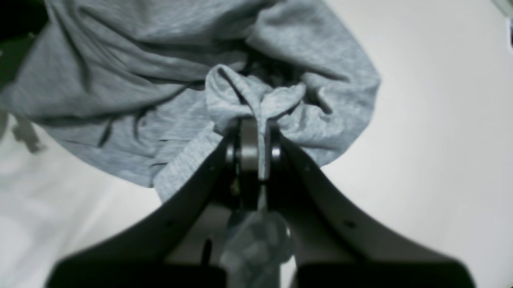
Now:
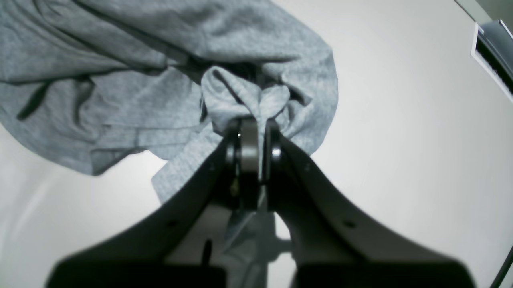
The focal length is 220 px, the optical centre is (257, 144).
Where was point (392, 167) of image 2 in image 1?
[442, 180]
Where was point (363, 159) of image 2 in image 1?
[411, 172]
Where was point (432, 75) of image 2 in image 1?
[484, 82]
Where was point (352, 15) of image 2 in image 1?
[398, 21]
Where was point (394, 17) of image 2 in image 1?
[443, 22]
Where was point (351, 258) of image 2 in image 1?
on the gripper
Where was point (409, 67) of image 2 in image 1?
[459, 74]
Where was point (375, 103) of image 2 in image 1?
[423, 113]
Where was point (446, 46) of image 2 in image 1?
[498, 51]
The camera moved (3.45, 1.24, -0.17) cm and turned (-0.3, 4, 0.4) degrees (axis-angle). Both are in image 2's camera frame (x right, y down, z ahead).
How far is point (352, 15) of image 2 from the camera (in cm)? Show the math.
Match in image 1: (398, 21)
Lens distortion: small
With the camera's turn undone = (398, 21) rotated by (0.3, -4, -0.4) degrees = (377, 24)
Parallax in x = 377 - 352 = 25 px
Pixels from centre = 377 - 257 = 120 px
Depth = (focal length * move right - pixels from centre * move ahead) / parallax = (220 * 3.45 - 120 * (-0.17)) / 25 = (759 - (-20.4)) / 25 = 779.4 / 25 = 31.2 cm
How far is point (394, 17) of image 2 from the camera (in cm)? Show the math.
Match in image 1: (443, 22)
Lens distortion: small
With the camera's turn undone = (443, 22) rotated by (0.3, -4, -0.4) degrees = (418, 26)
Parallax in x = 418 - 394 = 24 px
Pixels from centre = 418 - 257 = 161 px
Depth = (focal length * move right - pixels from centre * move ahead) / parallax = (220 * 3.45 - 161 * (-0.17)) / 24 = (759 - (-27.37)) / 24 = 786.37 / 24 = 32.8 cm
